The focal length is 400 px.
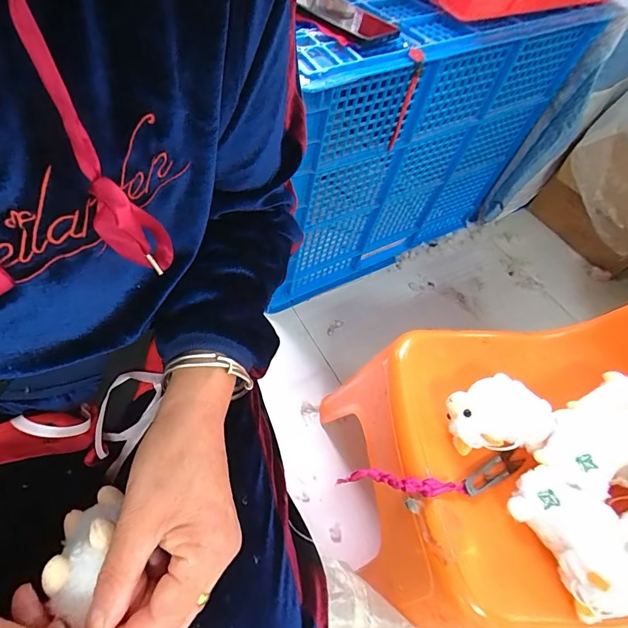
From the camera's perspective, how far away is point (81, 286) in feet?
0.813

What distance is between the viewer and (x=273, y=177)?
34.7cm

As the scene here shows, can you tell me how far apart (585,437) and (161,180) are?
1.627 feet

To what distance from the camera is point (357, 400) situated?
2.131 ft

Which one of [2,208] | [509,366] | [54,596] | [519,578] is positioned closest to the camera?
[2,208]

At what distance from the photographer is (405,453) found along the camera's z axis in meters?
0.487

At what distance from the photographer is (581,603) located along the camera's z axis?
16.61 inches

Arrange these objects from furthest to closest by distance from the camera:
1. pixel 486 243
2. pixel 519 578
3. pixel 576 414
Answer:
1. pixel 486 243
2. pixel 576 414
3. pixel 519 578

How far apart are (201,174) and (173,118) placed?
0.152 ft

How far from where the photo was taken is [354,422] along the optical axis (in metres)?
0.805

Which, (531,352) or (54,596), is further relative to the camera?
(531,352)

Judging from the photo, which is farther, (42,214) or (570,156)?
(570,156)

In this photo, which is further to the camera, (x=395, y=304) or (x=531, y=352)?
(x=395, y=304)

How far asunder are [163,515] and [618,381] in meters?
0.533

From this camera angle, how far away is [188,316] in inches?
12.11

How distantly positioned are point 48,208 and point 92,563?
0.208 m

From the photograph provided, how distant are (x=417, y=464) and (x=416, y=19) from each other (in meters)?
0.651

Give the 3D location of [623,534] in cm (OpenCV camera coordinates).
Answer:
(29.1, 20.9, 44.9)

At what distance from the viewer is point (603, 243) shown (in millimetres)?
1044

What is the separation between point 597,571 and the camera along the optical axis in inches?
16.42

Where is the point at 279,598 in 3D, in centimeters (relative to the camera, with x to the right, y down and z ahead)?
(-2.6, 19.1, 28.3)

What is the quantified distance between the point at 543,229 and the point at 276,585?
3.902 feet

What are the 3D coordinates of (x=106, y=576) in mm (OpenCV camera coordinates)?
(-115, 143, 214)
